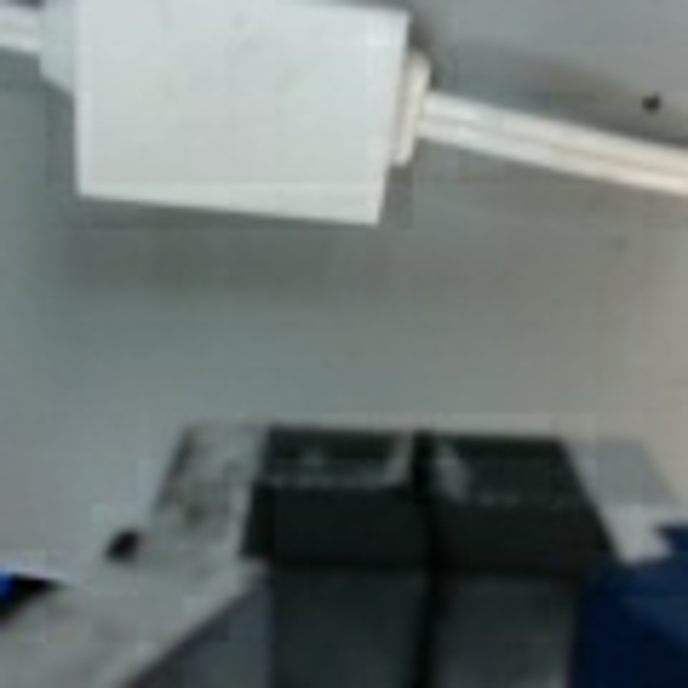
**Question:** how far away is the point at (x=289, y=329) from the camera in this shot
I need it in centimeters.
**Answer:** 16.8 centimetres

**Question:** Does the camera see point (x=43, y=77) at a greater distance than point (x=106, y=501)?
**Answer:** no

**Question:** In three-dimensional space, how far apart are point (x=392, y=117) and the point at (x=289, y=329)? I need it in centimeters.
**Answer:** 5.2 centimetres

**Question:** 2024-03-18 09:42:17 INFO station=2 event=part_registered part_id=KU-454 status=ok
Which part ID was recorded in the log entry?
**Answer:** KU-454

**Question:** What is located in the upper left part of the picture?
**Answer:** It is a white, box-shaped object with a pale cord or rod extending from its side.

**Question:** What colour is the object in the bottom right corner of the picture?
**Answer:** The object in the bottom right corner is dark blue.

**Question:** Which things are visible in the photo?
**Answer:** The photo shows a white box-like object with a pale cord or rod, a pair of dark blocks with grey parts beside them, some blue items and a plain grey surface.

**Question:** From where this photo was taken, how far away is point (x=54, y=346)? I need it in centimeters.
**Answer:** 17.4 centimetres

